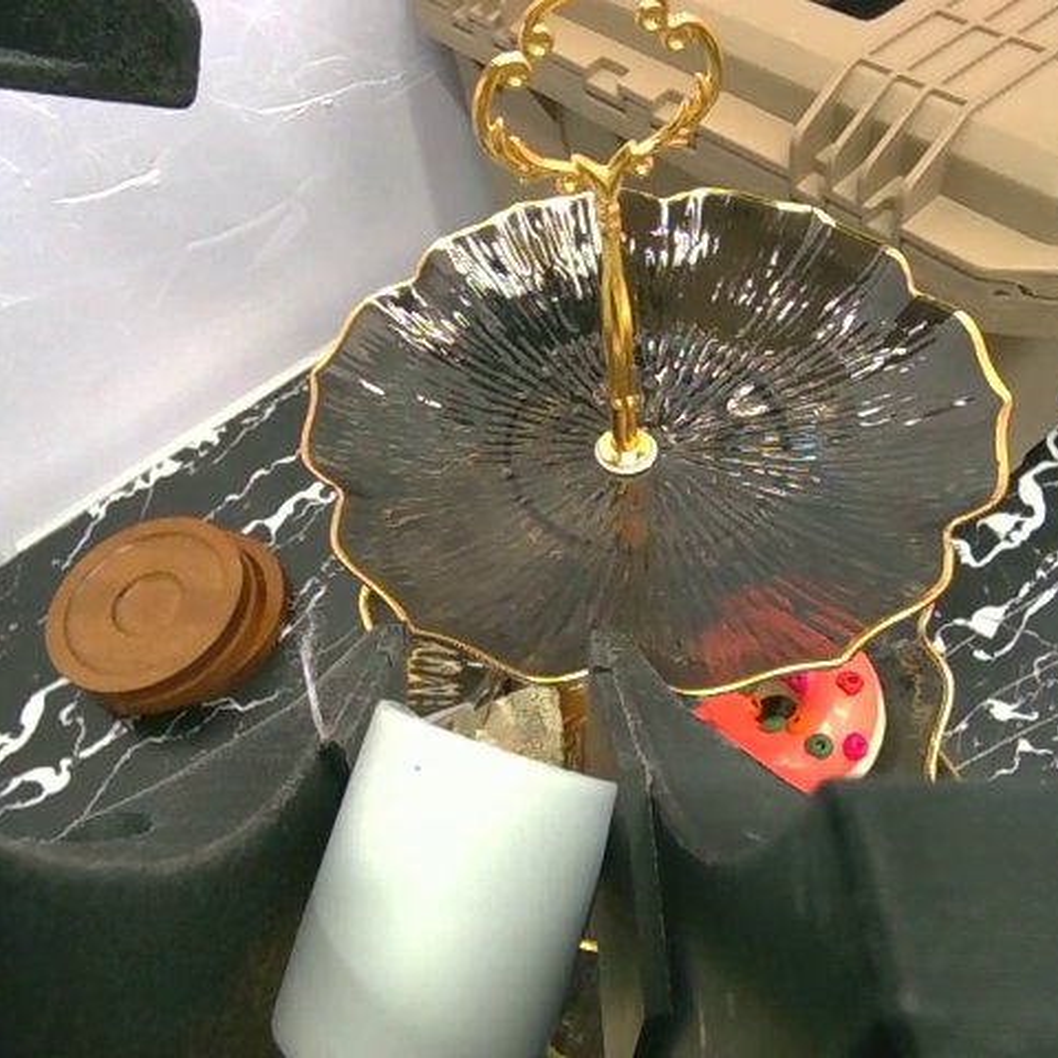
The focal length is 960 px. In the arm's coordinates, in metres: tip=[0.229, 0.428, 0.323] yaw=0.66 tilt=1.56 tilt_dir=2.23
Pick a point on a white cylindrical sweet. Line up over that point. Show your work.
White cylindrical sweet: at (448, 904)
Spot straight below the gripper: (648, 1054)
Error right in the image ≈ 0.003 m
Error up in the image ≈ -0.050 m (as if seen from straight overhead; perspective puts the point's pixel above the landing spot)
Image right, in the arm's axes = (cos(yaw), sin(yaw)) = (cos(0.66), sin(0.66)) = (0.790, 0.613)
Image up, in the arm's axes = (-sin(yaw), cos(yaw)) = (-0.613, 0.790)
Move = error right * image right + error up * image up = 0.003 * (0.790, 0.613) + (-0.050) * (-0.613, 0.790) = (0.033, -0.038) m
Target = tip + move = (0.229, 0.428) + (0.033, -0.038) = (0.262, 0.390) m
Length of the move = sqrt(0.033^2 + (-0.038)^2) = 0.050 m
Lined up before the move (within 0.02 m)? 0.050 >= 0.02, so no
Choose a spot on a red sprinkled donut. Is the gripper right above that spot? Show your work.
Red sprinkled donut: at (790, 717)
Spot straight below the gripper: (648, 1054)
Error right in the image ≈ 0.061 m
Error up in the image ≈ 0.064 m
Image right, in the arm's axes = (cos(yaw), sin(yaw)) = (cos(0.66), sin(0.66)) = (0.790, 0.613)
Image up, in the arm's axes = (-sin(yaw), cos(yaw)) = (-0.613, 0.790)
Move = error right * image right + error up * image up = 0.061 * (0.790, 0.613) + 0.064 * (-0.613, 0.790) = (0.009, 0.088) m
Target = tip + move = (0.229, 0.428) + (0.009, 0.088) = (0.238, 0.516) m
Length of the move = sqrt(0.009^2 + 0.088^2) = 0.088 m
Lined up (within 0.02 m)? 0.088 >= 0.02, so no
